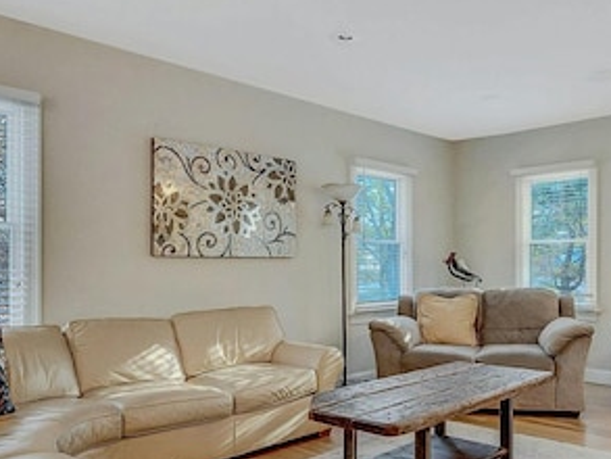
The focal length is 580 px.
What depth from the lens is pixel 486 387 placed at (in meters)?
2.84

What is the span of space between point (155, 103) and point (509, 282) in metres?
3.68

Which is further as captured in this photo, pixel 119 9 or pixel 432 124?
pixel 432 124

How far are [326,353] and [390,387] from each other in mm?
968

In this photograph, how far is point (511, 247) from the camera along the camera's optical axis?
5756 millimetres

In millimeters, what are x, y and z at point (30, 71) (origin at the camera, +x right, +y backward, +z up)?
(-1499, -3788, 868)

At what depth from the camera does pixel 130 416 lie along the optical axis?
301 cm

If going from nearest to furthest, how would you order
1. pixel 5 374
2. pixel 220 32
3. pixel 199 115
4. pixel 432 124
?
pixel 5 374 → pixel 220 32 → pixel 199 115 → pixel 432 124

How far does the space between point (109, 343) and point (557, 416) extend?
3032 millimetres

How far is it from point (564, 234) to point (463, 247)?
1.14 metres

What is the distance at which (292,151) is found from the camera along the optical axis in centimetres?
496

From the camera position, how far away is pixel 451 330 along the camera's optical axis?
15.1 ft

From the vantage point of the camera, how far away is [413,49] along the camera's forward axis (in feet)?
12.3

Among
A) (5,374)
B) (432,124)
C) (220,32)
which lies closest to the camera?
(5,374)

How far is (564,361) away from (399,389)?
166 centimetres

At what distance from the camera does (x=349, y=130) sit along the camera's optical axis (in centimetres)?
540

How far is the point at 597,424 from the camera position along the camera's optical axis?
3.66m

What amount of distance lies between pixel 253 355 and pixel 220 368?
29 cm

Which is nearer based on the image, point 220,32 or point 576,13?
point 576,13

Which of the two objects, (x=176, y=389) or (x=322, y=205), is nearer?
(x=176, y=389)

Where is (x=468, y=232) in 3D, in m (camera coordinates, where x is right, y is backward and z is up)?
(1.79, -6.15, -0.03)

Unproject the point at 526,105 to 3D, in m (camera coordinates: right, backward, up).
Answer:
(1.92, -4.88, 1.07)

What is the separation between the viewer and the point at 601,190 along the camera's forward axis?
16.6ft
